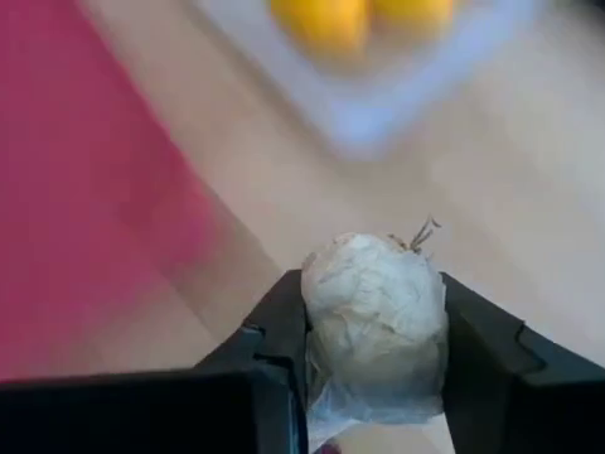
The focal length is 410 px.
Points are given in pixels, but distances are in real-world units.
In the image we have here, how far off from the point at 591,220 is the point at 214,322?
0.210 m

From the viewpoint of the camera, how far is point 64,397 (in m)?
0.037

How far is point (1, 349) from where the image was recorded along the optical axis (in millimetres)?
214

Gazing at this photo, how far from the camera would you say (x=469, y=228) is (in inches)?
8.51

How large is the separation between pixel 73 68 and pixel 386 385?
256 mm

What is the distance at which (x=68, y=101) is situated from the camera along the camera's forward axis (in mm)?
243

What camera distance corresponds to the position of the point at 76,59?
0.248 metres

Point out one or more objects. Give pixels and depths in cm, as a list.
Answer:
- white garlic bulb (372, 320): 8.1 cm

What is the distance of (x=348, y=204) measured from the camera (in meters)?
0.223

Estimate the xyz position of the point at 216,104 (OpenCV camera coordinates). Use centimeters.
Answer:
(-4.9, -7.1, 24.0)

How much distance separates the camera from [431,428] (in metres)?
0.197

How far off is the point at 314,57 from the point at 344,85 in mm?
25

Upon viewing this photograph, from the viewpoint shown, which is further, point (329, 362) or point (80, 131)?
point (80, 131)

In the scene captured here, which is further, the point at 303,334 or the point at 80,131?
the point at 80,131

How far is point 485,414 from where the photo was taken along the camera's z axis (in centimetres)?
7.0

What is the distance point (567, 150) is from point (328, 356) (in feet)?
0.698

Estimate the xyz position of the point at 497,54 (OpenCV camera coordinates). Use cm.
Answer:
(11.6, -10.3, 23.5)
